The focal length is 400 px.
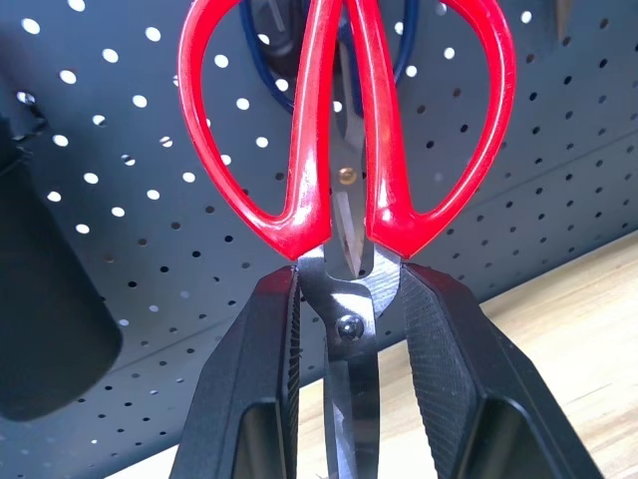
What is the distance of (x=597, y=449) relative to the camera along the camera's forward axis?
0.23m

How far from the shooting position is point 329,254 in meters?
0.10

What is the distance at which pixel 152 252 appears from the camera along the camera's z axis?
0.813 ft

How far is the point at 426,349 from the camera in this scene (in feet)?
0.26

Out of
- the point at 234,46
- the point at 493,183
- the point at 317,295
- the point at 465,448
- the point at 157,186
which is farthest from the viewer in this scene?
the point at 493,183

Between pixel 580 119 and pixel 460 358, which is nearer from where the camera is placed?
pixel 460 358

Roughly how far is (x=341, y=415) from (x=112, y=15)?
0.20 metres

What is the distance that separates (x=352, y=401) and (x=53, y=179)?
205mm

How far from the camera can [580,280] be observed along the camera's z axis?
0.30 meters

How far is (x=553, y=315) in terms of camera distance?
0.968ft

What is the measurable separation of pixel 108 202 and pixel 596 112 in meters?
0.31

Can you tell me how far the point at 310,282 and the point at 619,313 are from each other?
0.28 metres

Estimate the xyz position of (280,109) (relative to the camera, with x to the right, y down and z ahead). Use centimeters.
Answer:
(-2.1, -7.0, 21.1)

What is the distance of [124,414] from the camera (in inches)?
12.97

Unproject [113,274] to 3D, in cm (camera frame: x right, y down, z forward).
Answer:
(-13.2, 2.2, 25.2)

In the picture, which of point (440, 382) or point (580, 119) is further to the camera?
point (580, 119)

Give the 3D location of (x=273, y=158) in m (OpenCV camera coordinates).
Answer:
(-0.026, -0.047, 0.225)

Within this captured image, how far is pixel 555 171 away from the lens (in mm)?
272

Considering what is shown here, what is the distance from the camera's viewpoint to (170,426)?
34.7 cm

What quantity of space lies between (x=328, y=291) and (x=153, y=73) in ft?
0.53

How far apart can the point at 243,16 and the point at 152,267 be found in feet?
0.52

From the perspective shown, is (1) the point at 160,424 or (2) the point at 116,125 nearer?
(2) the point at 116,125

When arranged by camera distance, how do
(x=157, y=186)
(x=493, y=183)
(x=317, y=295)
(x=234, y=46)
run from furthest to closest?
(x=493, y=183) → (x=157, y=186) → (x=234, y=46) → (x=317, y=295)
